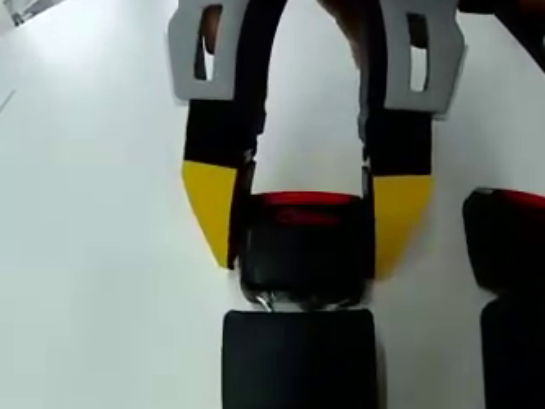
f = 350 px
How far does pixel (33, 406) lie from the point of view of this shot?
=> 5.0 in
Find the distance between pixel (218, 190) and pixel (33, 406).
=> 5.8 in
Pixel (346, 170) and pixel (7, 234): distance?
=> 8.9 in
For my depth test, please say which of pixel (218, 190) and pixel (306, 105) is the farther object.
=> pixel (306, 105)
